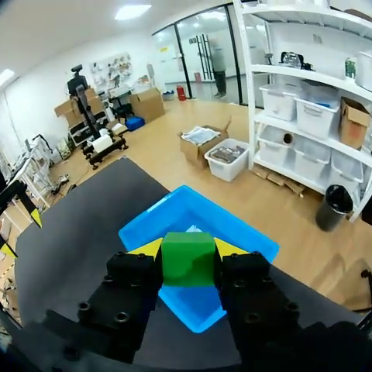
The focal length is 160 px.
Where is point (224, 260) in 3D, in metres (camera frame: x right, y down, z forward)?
(0.020, 0.041, 0.081)

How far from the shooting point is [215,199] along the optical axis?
131.4 centimetres

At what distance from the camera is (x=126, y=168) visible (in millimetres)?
567

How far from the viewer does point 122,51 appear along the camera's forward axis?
2749 mm

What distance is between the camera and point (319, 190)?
3.133 feet

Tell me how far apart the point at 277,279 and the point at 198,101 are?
379.0 centimetres

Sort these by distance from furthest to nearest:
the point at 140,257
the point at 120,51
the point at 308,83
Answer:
the point at 120,51
the point at 308,83
the point at 140,257

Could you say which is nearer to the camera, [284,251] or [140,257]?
[140,257]

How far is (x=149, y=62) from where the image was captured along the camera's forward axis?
3.34m

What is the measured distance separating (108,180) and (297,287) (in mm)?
617

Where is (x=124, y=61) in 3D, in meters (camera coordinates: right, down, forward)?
(-1.570, -3.021, 2.952)

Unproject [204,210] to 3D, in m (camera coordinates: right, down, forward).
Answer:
(0.037, 0.048, 0.318)

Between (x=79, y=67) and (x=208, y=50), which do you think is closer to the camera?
(x=79, y=67)

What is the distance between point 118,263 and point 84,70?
422.3 centimetres

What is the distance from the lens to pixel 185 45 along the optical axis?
273.9 cm

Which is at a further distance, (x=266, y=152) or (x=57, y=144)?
(x=57, y=144)

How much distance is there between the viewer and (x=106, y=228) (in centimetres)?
38.7

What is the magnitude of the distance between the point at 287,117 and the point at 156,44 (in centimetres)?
424.6

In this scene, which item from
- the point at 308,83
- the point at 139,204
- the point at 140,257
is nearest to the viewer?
the point at 140,257

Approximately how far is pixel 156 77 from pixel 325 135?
14.028 ft

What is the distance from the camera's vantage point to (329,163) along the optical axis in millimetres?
891

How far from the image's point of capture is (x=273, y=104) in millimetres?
961

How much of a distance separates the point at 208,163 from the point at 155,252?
1.55m
